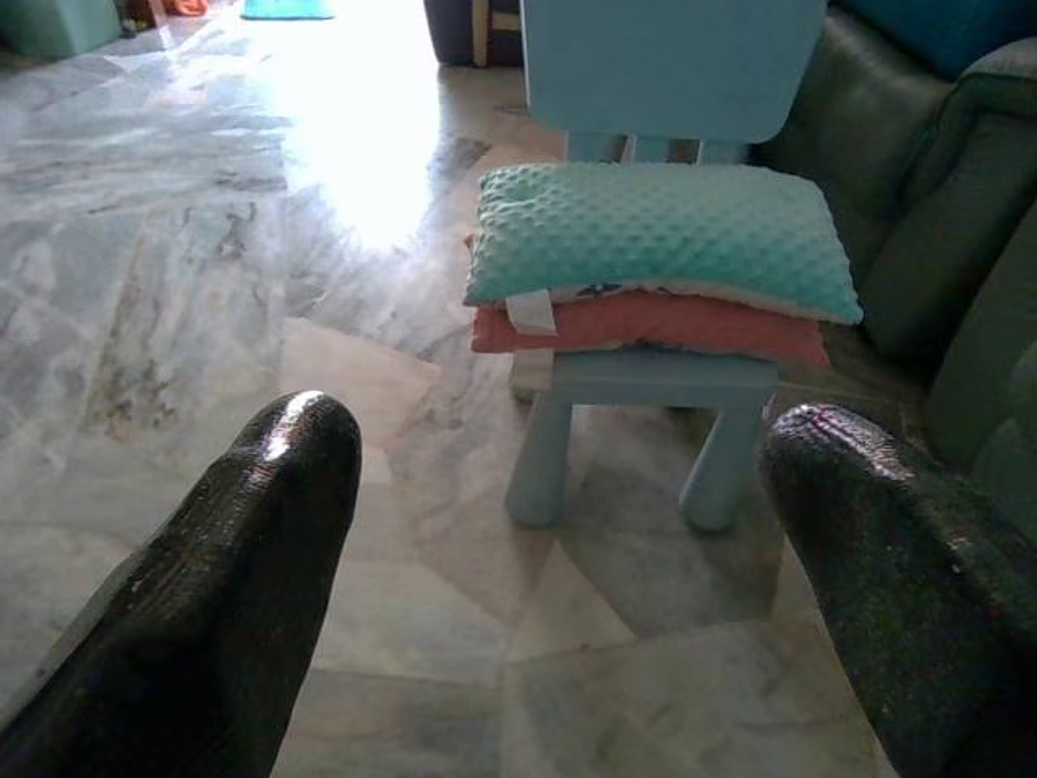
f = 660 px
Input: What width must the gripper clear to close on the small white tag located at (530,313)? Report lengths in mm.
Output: 47
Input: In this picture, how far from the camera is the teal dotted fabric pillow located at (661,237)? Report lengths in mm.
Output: 718
